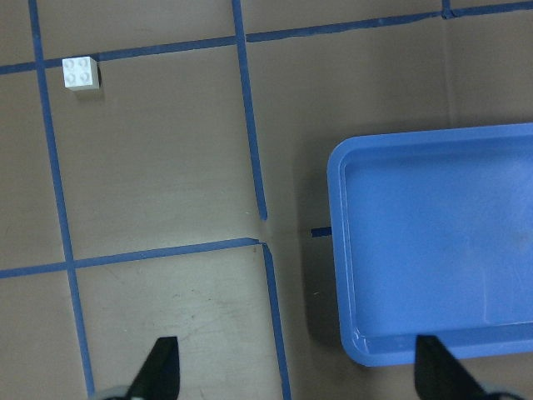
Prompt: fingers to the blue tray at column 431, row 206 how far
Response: 14.2 inches

